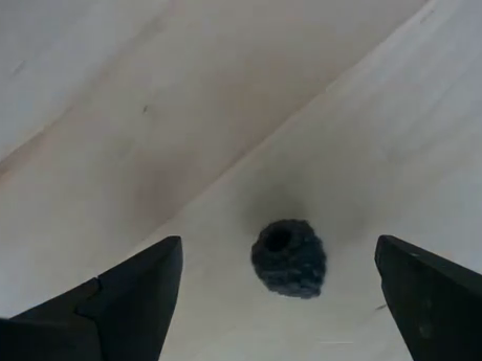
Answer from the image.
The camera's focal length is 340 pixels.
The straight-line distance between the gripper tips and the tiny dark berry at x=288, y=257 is 0.4 inches.
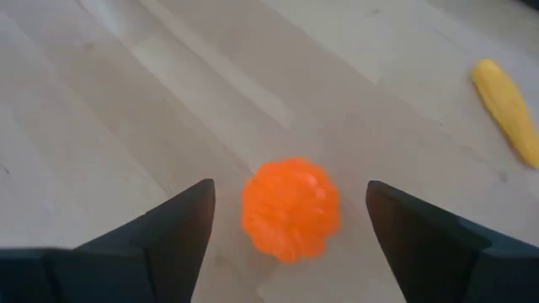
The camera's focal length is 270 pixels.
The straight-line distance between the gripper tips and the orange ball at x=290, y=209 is 1.0 inches.
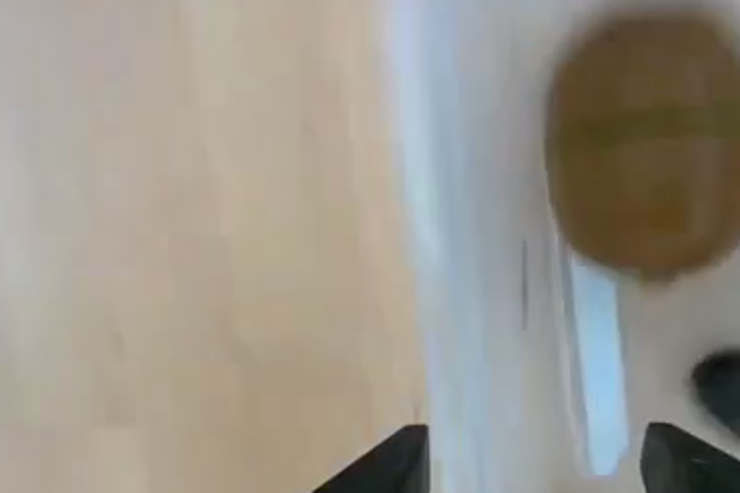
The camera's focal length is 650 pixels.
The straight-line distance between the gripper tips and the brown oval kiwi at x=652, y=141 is 3.1 inches.
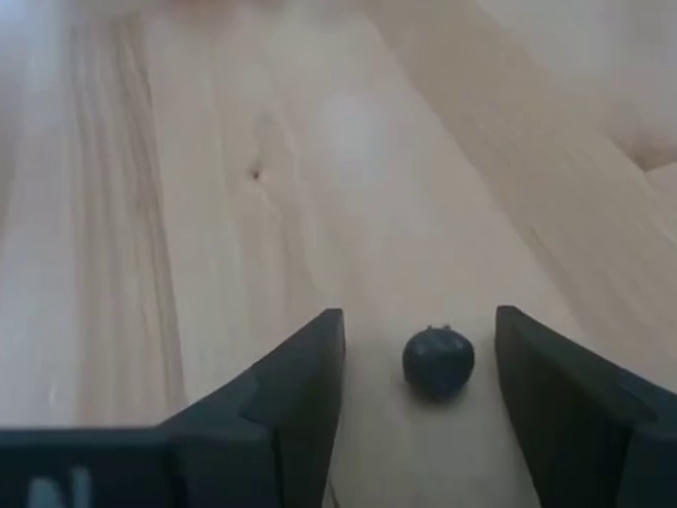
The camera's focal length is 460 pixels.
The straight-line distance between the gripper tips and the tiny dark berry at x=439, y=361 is 0.8 inches.
